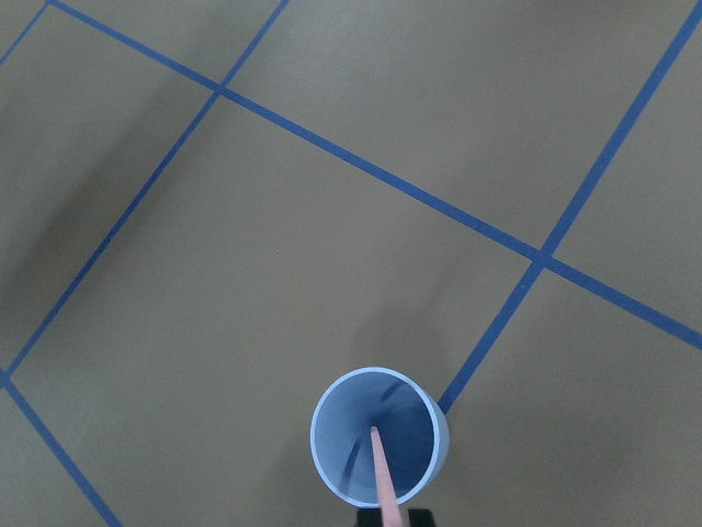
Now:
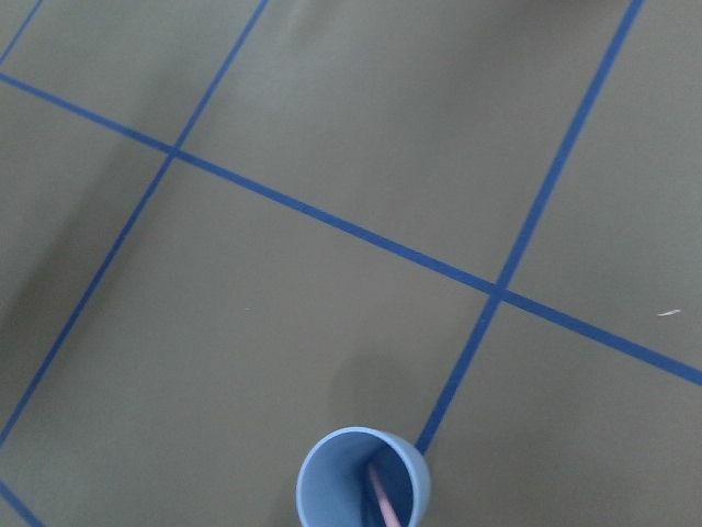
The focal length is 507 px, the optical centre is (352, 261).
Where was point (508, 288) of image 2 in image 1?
[553, 255]
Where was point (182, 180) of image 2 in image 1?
[226, 118]
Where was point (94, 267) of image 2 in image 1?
[130, 196]
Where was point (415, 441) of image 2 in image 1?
[437, 400]
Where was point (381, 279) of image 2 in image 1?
[419, 234]
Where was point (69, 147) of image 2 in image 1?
[117, 77]
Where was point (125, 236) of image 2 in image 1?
[163, 169]
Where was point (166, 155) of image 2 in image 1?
[212, 92]
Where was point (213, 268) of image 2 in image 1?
[248, 208]
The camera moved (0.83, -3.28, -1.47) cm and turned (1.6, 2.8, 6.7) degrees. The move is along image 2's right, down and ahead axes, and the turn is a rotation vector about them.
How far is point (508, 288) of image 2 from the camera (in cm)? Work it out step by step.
Match in image 1: (553, 255)
Lens distortion: small
With the camera's turn undone = (553, 255) rotated by (-1.6, -2.8, -6.7) degrees = (524, 248)
Shift in y = 248 - 288 = -40 px
Pixels from centre = 248 - 261 = -13 px
Depth = (focal length * move down - pixels from centre * move ahead) / shift = (507 * (-3.28) - (-13) * (-1.47)) / (-40) = (-1662.96 - 19.11) / (-40) = -1682.07 / (-40) = 42.1 cm
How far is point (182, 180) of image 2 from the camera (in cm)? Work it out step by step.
Match in image 1: (226, 118)
Lens distortion: small
With the camera's turn undone = (226, 118) rotated by (-1.6, -2.8, -6.7) degrees = (185, 148)
Shift in y = 148 - 180 = -32 px
Pixels from centre = 148 - 261 = -113 px
Depth = (focal length * move down - pixels from centre * move ahead) / shift = (507 * (-3.28) - (-113) * (-1.47)) / (-32) = (-1662.96 - 166.11) / (-32) = -1829.07 / (-32) = 57.2 cm
